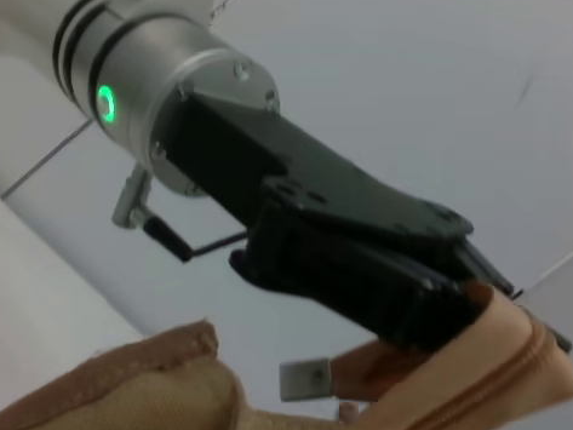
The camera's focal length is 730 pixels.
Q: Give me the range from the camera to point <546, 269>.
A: 72.4 cm.
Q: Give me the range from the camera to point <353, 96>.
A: 67.0 cm.
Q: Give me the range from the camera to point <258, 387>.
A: 75.2 cm.
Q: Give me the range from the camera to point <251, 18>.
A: 64.7 cm.
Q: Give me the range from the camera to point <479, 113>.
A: 67.6 cm.
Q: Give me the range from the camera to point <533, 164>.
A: 68.8 cm.
